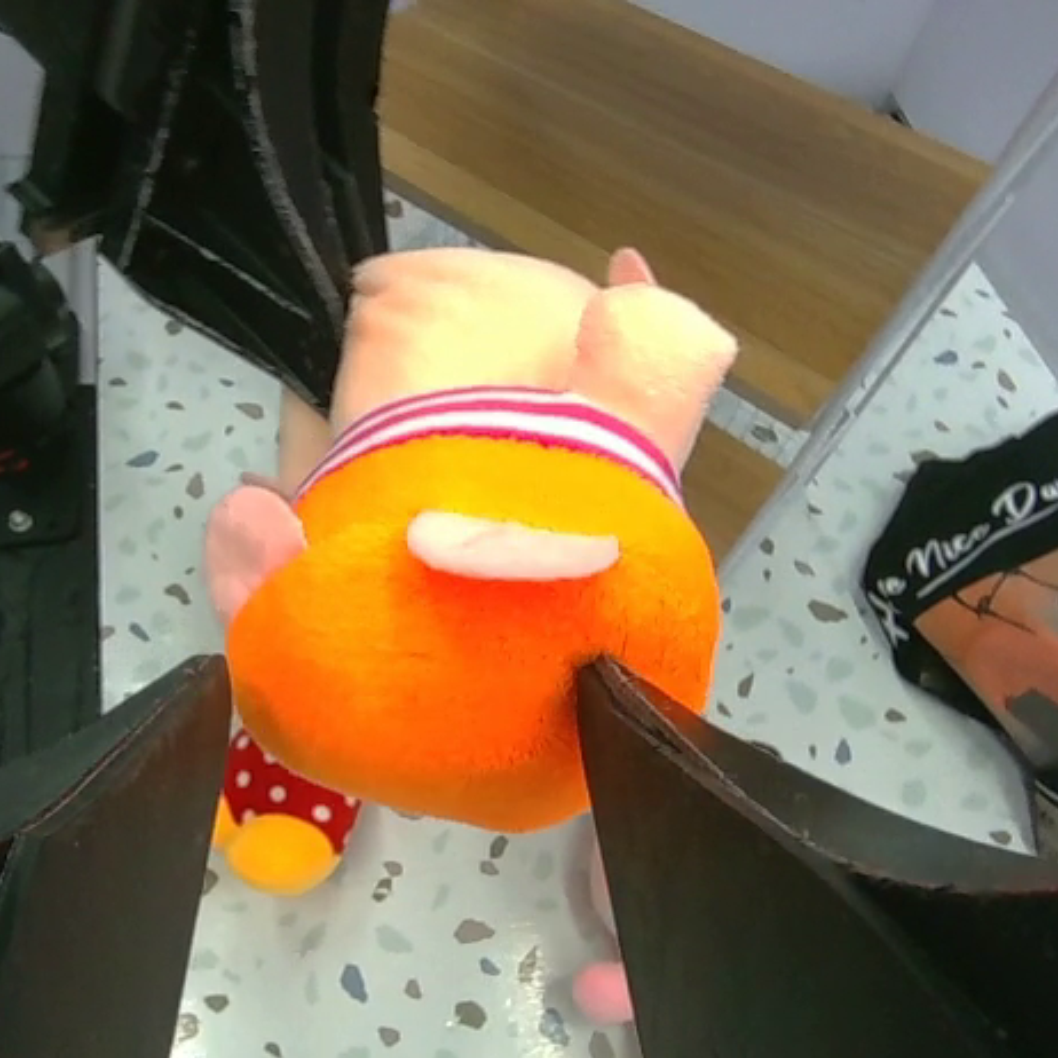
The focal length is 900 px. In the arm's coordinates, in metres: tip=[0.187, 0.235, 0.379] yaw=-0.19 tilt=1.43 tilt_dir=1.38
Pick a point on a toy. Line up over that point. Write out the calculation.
Toy: pixel (488, 532)
Going straight down, the gripper lands at: (399, 671)
Error right in the picture ~ 0.014 m
Error up in the picture ~ 0.014 m
Picture right, in the arm's axes = (cos(yaw), sin(yaw)) = (cos(-0.19), sin(-0.19)) = (0.982, -0.189)
Picture up, in the arm's axes = (-sin(yaw), cos(yaw)) = (0.189, 0.982)
Move = error right * picture right + error up * picture up = 0.014 * (0.982, -0.189) + 0.014 * (0.189, 0.982) = (0.016, 0.011) m
New position = tip + move = (0.187, 0.235) + (0.016, 0.011) = (0.203, 0.246) m
Length of the move = sqrt(0.016**2 + 0.011**2) = 0.019 m
Already lined up (within 0.02 m)? 0.019 < 0.02, so yes
